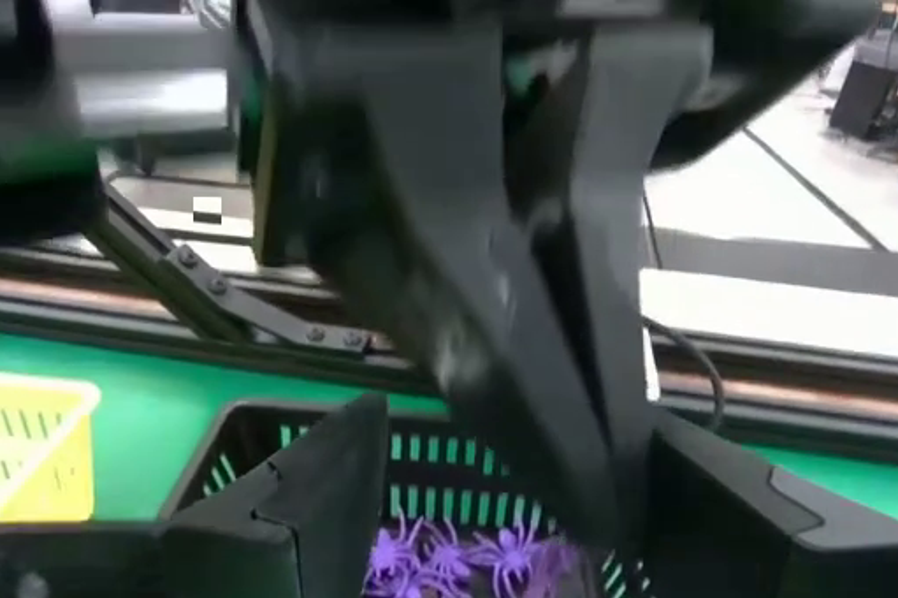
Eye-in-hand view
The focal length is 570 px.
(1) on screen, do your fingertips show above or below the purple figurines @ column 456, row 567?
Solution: above
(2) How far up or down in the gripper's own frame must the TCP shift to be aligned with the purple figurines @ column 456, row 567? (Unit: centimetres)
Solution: down: 9.8
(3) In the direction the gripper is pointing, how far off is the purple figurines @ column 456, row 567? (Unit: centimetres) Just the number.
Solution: 6.2
